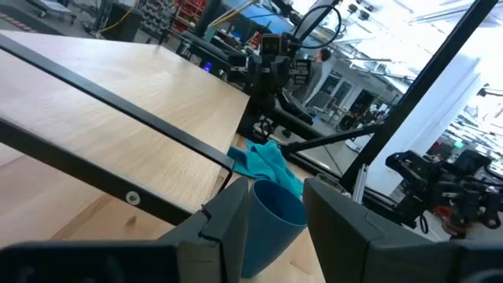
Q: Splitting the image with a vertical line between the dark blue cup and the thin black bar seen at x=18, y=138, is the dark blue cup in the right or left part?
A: right
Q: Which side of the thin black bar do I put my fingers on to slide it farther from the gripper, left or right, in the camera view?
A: right
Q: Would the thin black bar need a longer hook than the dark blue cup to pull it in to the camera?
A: no
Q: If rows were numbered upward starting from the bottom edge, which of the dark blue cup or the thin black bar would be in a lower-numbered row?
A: the dark blue cup
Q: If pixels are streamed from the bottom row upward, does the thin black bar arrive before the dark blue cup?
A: no
